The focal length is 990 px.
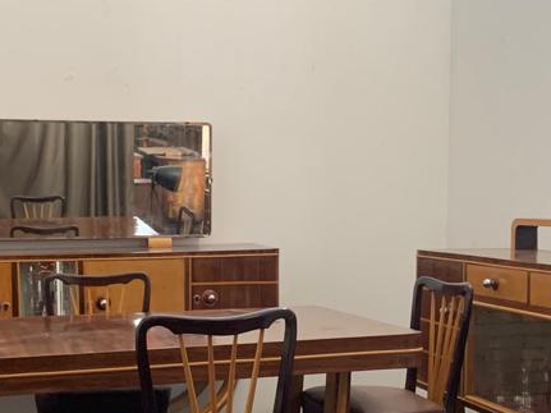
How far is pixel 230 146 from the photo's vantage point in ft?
17.2

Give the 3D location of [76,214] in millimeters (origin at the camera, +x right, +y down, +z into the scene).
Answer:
(-990, 39, 4906)

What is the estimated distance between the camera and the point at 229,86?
17.2 feet

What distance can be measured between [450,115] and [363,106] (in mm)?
514

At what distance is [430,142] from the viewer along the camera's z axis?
5589 mm

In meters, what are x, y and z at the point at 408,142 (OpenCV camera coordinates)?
(0.73, -0.35, 5.55)

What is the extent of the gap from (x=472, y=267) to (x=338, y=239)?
1.67 m

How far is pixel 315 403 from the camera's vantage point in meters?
3.28

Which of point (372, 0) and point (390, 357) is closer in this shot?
point (390, 357)

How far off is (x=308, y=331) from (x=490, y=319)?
108 cm

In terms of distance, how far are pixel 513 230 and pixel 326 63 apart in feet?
5.60

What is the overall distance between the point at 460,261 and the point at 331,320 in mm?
820

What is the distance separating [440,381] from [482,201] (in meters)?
1.99

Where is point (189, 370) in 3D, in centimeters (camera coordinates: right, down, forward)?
(-22, 42, 253)

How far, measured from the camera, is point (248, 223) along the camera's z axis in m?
5.29

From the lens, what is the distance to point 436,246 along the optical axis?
5590 mm

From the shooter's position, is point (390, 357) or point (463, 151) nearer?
point (390, 357)

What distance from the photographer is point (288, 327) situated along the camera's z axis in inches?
96.7

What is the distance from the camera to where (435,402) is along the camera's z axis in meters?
3.38

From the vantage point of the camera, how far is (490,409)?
3.68m
